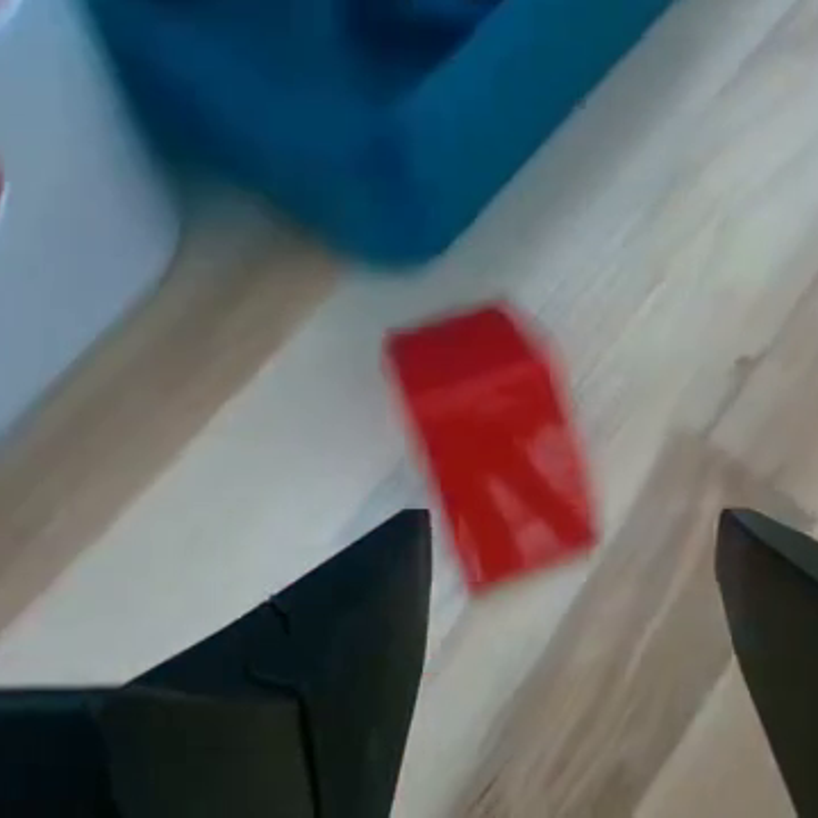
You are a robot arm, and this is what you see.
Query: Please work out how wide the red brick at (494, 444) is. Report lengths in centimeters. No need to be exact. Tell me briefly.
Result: The red brick at (494, 444): about 3 cm.
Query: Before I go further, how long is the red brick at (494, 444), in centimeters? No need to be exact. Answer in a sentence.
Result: My estimate is 6 cm.
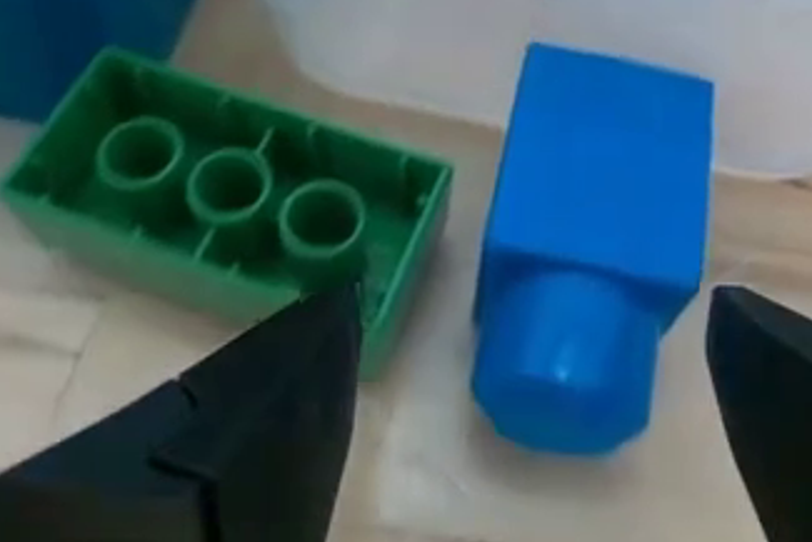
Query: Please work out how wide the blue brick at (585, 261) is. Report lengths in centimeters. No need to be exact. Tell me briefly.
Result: The blue brick at (585, 261): about 3 cm.
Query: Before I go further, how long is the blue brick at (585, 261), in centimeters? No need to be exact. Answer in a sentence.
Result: My estimate is 6 cm.
